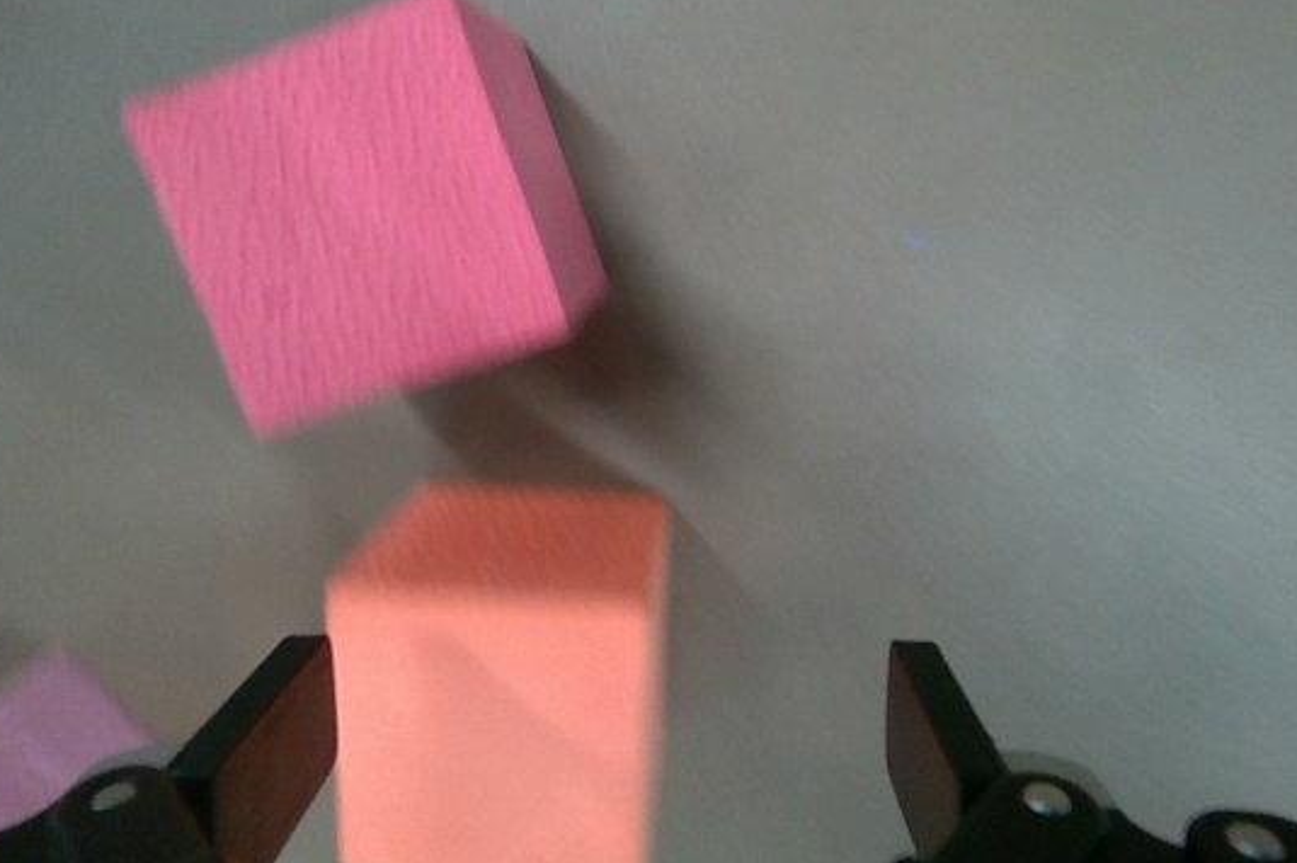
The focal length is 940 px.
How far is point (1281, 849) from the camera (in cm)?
9.0
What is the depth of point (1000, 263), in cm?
21.3
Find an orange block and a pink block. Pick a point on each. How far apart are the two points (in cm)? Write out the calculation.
Orange block: at (498, 619), depth ≈ 17.1 cm
Pink block: at (367, 204), depth ≈ 15.6 cm
Gap across the image ≈ 7.6 cm
Depth gap = 17.1 - 15.6 = 1.5 cm
Total distance = √(gap across the image² + depth gap²) = √(7.6² + 1.5²) = 7.7 cm
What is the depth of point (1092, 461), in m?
0.220
